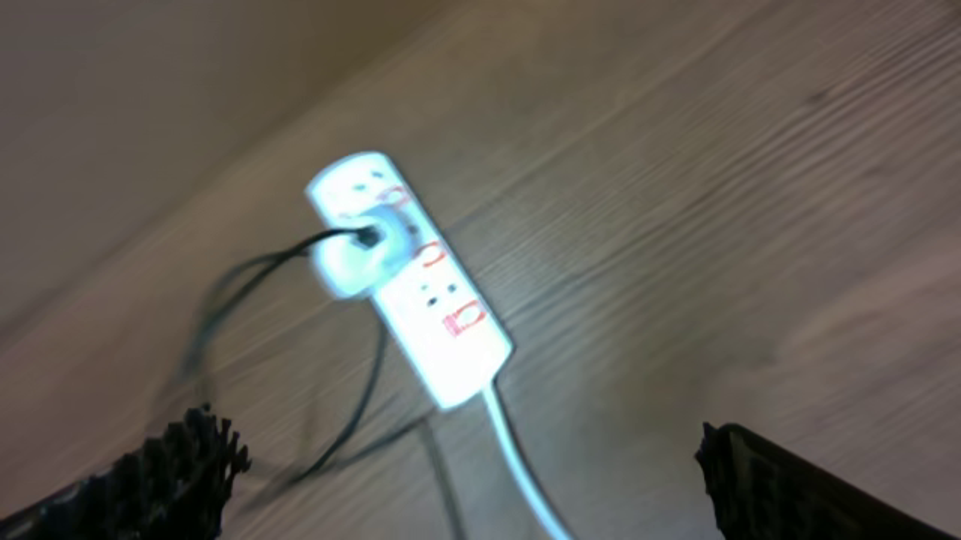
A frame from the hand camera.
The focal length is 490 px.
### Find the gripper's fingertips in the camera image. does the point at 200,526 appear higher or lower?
lower

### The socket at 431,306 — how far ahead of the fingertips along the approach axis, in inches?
9.6 in

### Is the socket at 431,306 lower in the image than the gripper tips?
no

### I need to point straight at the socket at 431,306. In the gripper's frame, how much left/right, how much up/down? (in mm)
left: 35 mm, then down: 105 mm

